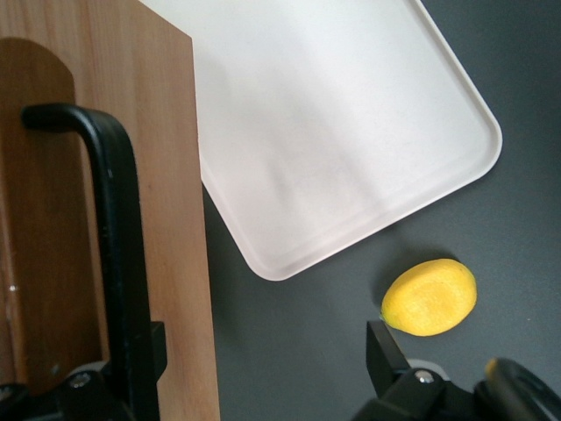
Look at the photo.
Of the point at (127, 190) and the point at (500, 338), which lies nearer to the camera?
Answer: point at (127, 190)
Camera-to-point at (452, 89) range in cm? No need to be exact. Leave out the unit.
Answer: 30
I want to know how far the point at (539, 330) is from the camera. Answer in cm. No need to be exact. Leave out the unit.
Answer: 30
